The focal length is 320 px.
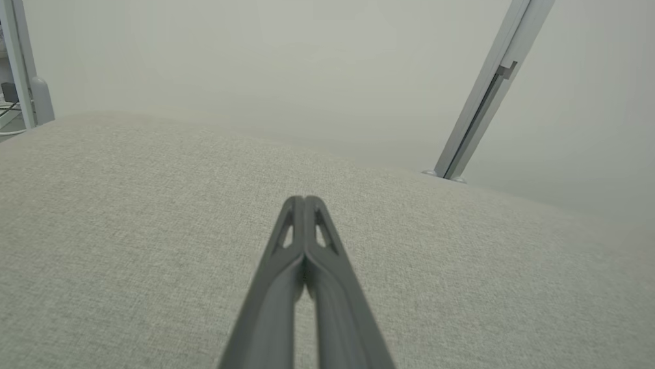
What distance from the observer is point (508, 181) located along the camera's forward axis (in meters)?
0.774

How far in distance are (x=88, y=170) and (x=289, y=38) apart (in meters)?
0.478

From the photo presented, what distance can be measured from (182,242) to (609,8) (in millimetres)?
785

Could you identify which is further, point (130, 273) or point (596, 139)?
point (596, 139)

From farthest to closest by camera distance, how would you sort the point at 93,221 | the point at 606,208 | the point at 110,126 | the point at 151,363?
the point at 606,208 > the point at 110,126 > the point at 93,221 > the point at 151,363

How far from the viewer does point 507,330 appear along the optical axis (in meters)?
0.237

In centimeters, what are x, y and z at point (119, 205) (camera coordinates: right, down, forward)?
(-17.5, 1.8, 26.2)

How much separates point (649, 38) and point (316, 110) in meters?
0.643

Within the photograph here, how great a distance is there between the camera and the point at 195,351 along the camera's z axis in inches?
7.03

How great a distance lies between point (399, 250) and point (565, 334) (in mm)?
136

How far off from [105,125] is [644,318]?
60.6cm

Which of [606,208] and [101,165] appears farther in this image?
[606,208]

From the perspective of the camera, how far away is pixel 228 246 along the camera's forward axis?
0.248 m

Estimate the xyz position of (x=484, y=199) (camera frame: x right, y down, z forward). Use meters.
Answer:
(0.199, 0.019, 0.413)

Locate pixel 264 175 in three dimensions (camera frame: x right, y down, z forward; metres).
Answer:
(-0.068, -0.011, 0.352)

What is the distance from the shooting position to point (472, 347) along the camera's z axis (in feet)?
0.720

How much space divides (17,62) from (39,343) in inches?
37.18

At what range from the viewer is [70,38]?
0.687 metres

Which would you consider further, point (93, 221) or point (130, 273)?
point (93, 221)

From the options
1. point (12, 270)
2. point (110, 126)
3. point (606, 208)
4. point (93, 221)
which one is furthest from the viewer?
point (606, 208)

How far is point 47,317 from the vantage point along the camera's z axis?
0.575 ft

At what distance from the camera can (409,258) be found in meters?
0.280

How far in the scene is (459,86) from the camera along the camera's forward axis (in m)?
0.670
